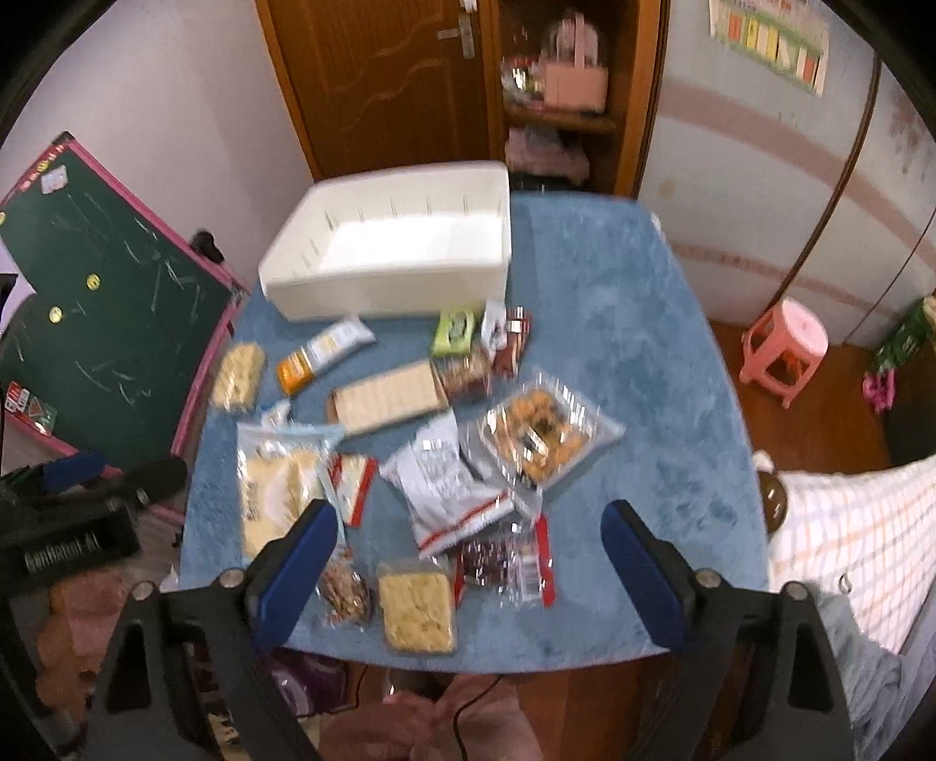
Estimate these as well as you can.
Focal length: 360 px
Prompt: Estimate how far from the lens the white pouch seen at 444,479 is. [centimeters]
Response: That's 31.9 centimeters.

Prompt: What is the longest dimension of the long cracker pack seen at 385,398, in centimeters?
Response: Estimated 12.4 centimeters.

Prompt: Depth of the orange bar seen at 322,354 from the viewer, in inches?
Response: Approximately 16.1 inches.

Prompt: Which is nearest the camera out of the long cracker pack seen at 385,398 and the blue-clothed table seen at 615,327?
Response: The long cracker pack is nearer the lens.

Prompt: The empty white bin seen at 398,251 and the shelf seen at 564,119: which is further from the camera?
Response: The shelf is more distant.

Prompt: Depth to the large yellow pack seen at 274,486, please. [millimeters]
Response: Looks like 315 millimeters.

